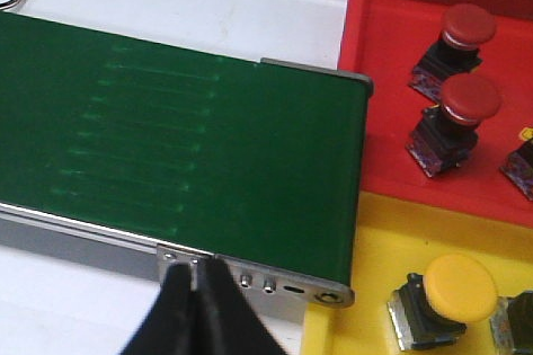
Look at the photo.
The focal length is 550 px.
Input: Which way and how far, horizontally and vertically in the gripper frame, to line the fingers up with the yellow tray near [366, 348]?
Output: Right 10.4 centimeters, down 16.7 centimeters
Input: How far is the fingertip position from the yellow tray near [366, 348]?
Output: Around 27.3 centimeters
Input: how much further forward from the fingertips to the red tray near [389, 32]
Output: Around 40.8 centimeters
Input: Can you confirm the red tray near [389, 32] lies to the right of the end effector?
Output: Yes
